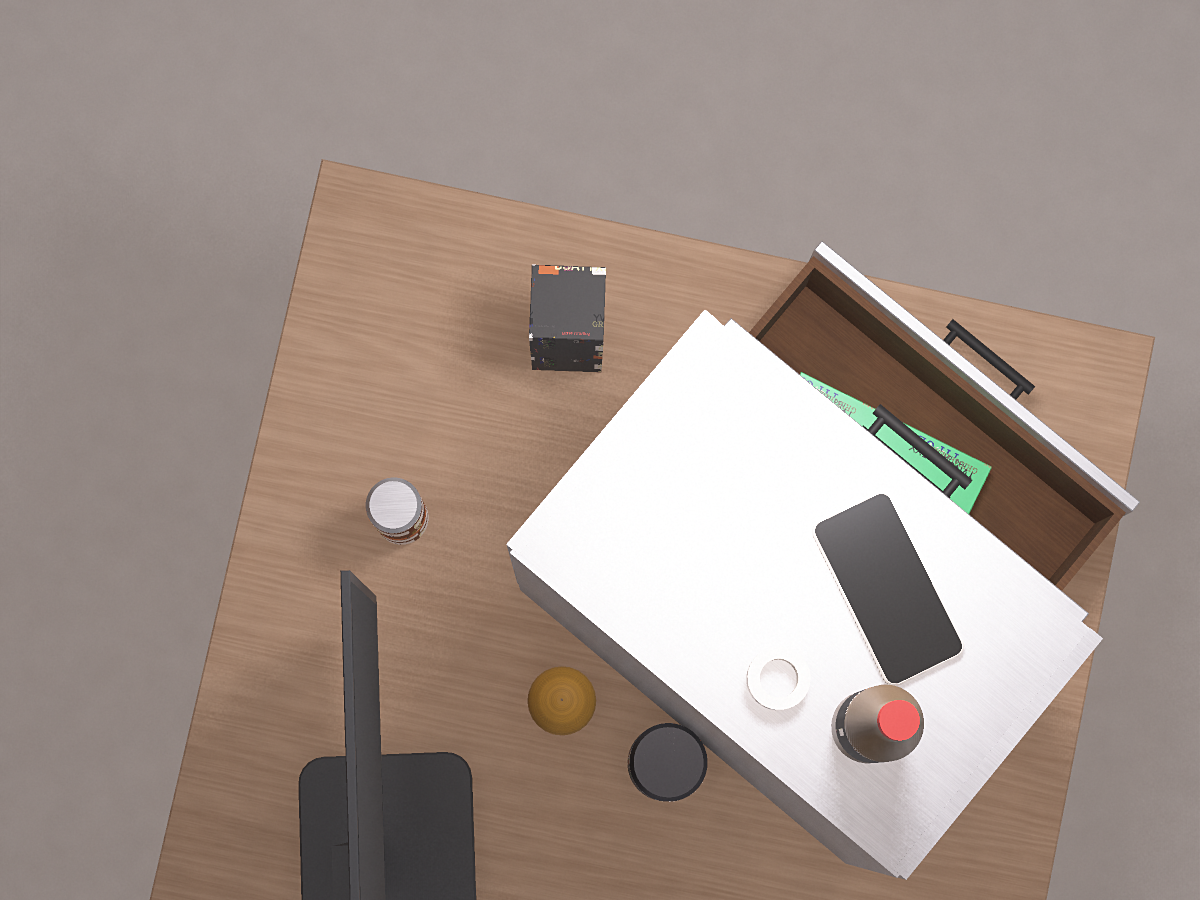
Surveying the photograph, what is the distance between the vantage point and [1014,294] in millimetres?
3744

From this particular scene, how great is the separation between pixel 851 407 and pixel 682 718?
361 millimetres

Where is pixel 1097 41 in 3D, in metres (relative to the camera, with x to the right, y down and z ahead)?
(0.676, -0.555, 3.788)

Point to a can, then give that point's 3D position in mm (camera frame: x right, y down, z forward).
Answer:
(397,511), at (-191, 58, 2634)

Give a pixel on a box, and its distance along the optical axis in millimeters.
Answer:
[567,318], 2589 millimeters

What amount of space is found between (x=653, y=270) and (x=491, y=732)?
0.489 metres

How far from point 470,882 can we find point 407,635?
25.0cm

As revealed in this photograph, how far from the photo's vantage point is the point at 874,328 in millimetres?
2722

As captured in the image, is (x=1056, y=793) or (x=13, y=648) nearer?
(x=1056, y=793)

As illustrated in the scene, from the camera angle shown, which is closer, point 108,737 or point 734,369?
point 734,369

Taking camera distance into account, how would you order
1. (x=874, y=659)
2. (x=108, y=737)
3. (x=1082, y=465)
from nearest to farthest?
1. (x=874, y=659)
2. (x=1082, y=465)
3. (x=108, y=737)

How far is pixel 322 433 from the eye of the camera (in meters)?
2.777

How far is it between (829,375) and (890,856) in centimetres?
62.8

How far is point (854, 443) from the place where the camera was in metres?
2.336

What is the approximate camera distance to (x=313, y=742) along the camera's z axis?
8.990 ft

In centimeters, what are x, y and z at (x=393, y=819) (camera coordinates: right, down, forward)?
(-20.2, 36.1, 272.2)

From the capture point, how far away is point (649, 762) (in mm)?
2631

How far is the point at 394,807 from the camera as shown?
272.3 cm

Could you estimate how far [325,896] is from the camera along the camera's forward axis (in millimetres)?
2712
